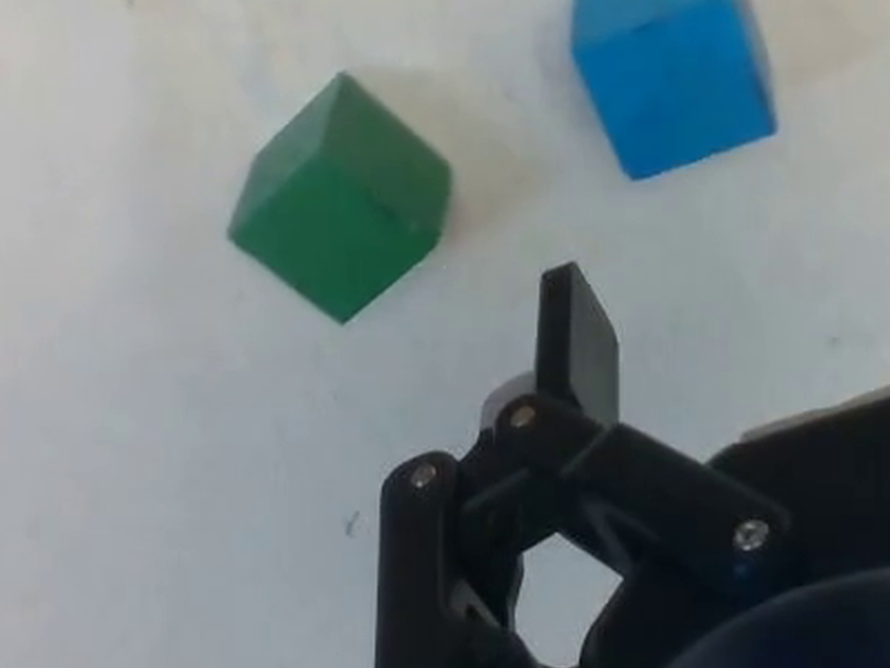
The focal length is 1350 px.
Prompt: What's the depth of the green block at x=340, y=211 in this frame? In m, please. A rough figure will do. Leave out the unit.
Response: 0.43

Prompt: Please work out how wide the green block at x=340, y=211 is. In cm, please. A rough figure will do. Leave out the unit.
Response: 7

